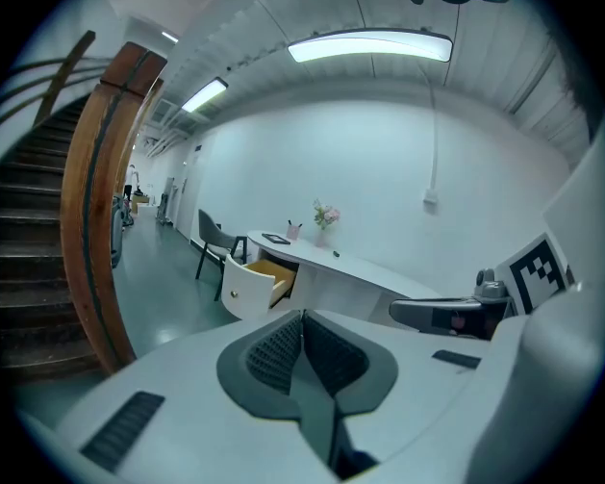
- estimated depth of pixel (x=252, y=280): 0.52 m
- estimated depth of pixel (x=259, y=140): 1.55 m
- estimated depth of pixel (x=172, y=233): 2.40 m
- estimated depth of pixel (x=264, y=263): 0.87 m
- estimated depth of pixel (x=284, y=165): 1.39 m
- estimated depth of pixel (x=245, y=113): 1.70 m
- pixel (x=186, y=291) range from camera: 1.16 m
